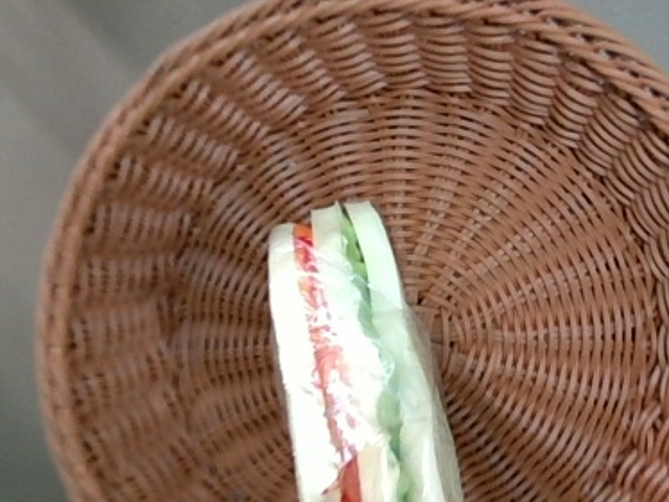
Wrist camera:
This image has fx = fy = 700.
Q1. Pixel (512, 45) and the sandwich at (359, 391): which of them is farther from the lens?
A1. Pixel (512, 45)

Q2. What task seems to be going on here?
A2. Placing or picking up a wrapped item

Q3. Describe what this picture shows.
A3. A sandwich in clear wrapping, with red and green fillings between white bread, is seen over a round wicker basket.

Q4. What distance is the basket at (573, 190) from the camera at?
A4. 0.295 m

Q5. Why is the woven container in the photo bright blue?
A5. It isn't blue; the woven container is reddish-brown.

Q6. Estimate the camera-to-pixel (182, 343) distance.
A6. 0.335 m

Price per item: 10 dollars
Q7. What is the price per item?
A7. The price per item is 10 dollars.

